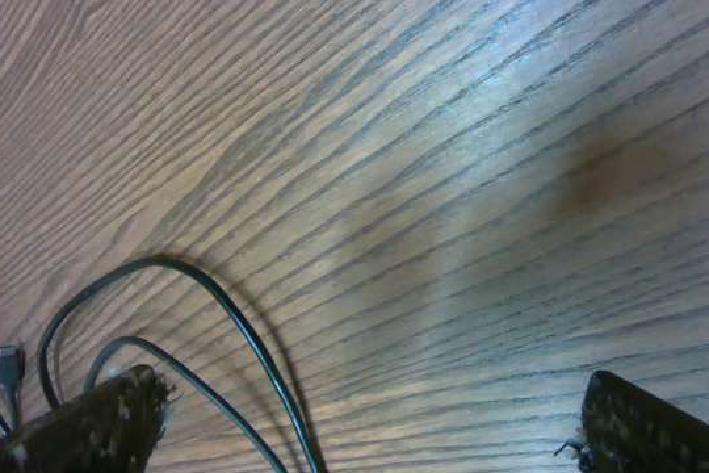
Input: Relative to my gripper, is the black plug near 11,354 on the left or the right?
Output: For alignment with the black plug near 11,354, the direction of travel is left.
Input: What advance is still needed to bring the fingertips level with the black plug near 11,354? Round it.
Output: The forward offset of the black plug near 11,354 from the gripper's fingertips along the tool axis is 14 cm.
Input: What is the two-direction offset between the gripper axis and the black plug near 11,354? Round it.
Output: Aligning the claw with the black plug near 11,354 in the end effector's frame takes 24 cm left and 11 cm down.
